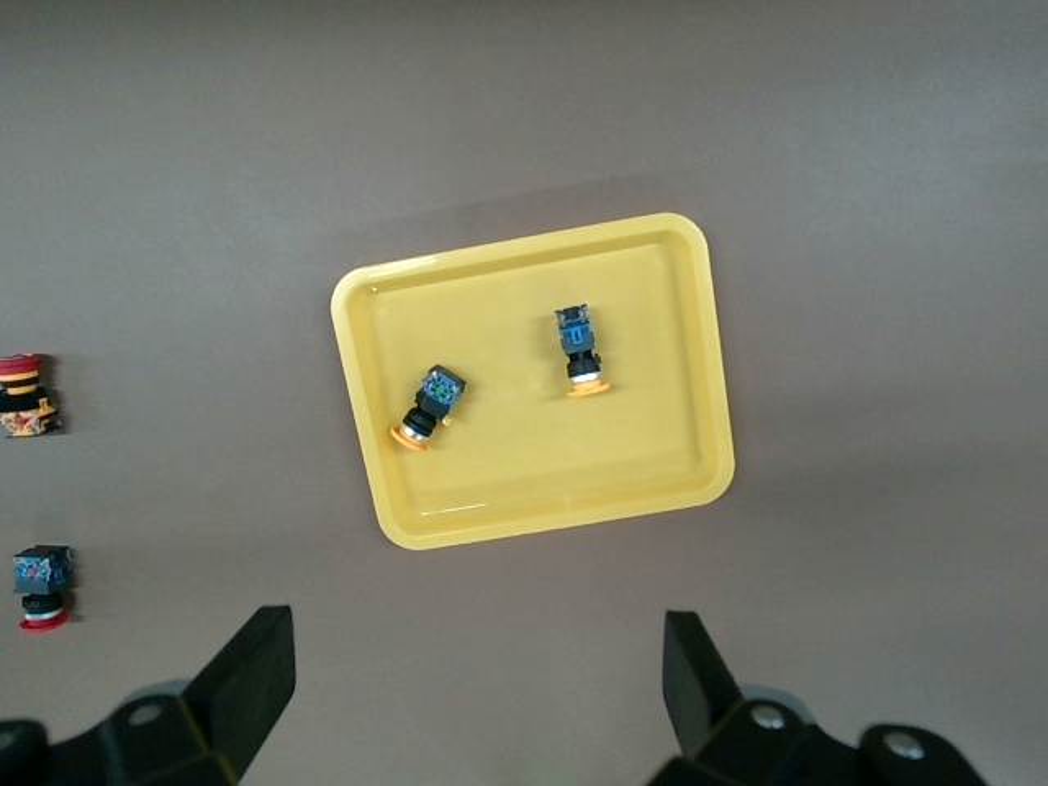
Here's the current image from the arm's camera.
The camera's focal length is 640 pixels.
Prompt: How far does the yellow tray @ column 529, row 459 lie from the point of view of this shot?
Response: Approximately 23.8 in.

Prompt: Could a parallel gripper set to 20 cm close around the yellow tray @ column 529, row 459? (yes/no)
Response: No.

